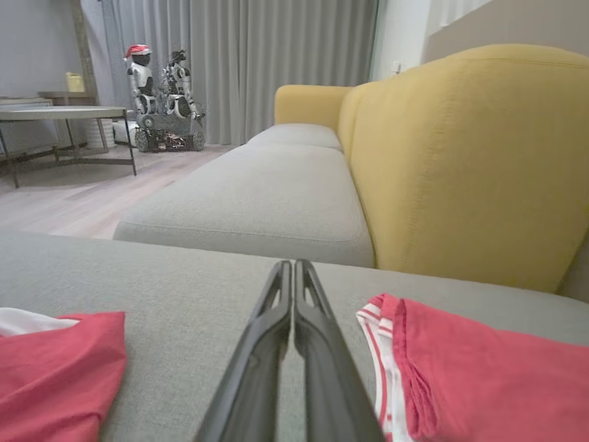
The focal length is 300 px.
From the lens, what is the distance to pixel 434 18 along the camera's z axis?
1.514m

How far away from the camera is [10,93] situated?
2.339 m

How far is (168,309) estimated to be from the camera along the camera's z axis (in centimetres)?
29.4

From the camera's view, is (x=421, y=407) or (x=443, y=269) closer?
(x=421, y=407)

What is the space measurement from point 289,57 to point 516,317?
3.650m

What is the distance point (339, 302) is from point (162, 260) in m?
0.243

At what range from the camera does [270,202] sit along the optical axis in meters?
0.686

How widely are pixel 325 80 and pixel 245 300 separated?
358.7 centimetres

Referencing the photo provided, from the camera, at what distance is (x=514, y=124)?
0.432 metres

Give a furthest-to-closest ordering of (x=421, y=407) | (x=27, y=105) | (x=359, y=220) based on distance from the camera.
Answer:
(x=27, y=105) → (x=359, y=220) → (x=421, y=407)

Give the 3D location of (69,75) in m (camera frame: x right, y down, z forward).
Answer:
(-1.984, -1.284, 2.669)

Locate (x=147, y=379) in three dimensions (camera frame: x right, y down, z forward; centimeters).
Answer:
(-11.2, 12.0, 21.7)

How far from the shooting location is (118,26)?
3.437 m

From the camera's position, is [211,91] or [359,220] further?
[211,91]

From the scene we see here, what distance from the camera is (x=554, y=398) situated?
0.624 ft

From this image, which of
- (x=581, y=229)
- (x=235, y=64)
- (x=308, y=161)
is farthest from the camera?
(x=235, y=64)

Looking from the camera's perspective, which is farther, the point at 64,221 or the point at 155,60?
the point at 155,60

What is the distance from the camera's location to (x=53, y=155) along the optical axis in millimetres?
2723

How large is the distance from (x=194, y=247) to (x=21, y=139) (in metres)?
2.542

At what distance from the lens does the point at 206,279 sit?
0.355m

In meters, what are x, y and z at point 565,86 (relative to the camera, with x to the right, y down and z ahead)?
(0.370, -0.184, 0.418)

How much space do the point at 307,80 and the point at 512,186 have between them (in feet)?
11.172

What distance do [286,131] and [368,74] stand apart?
1.837m
